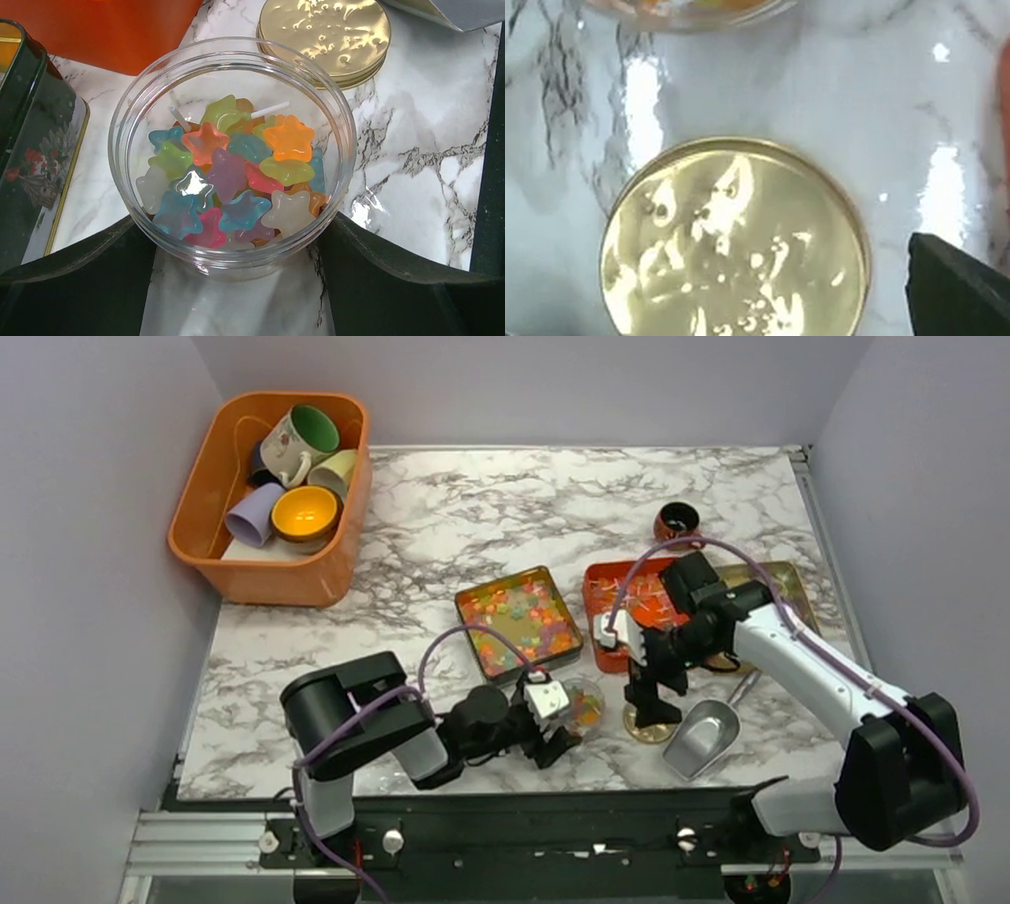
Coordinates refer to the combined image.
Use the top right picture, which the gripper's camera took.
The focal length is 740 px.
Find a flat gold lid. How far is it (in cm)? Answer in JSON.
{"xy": [730, 267], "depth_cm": 22.5}
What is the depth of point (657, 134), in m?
0.230
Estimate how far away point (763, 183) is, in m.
0.218
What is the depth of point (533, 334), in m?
0.254
